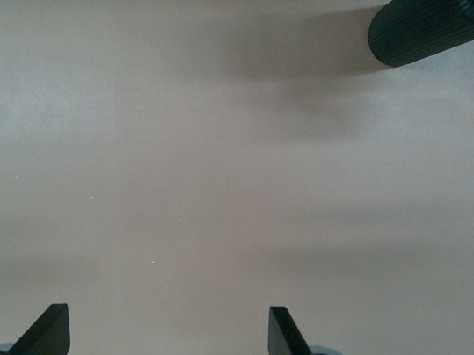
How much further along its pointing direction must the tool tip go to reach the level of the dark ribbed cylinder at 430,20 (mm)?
246
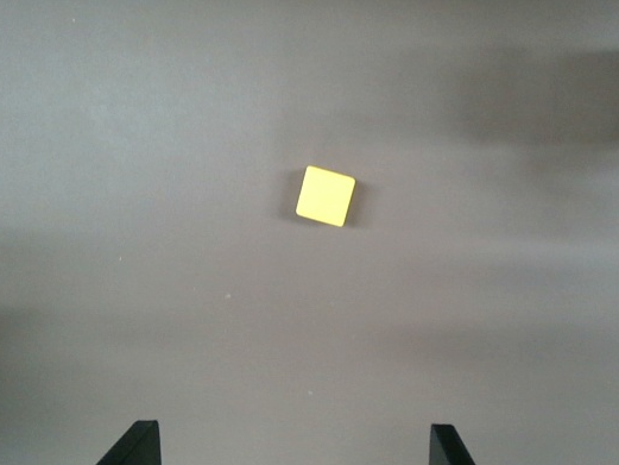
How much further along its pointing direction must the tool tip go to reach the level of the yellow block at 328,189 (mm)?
309
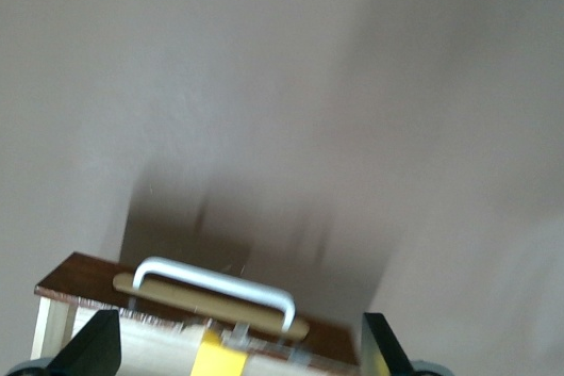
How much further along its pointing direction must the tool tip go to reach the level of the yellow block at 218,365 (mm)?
231
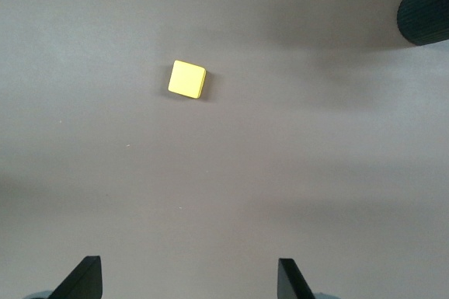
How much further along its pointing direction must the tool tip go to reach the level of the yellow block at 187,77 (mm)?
335
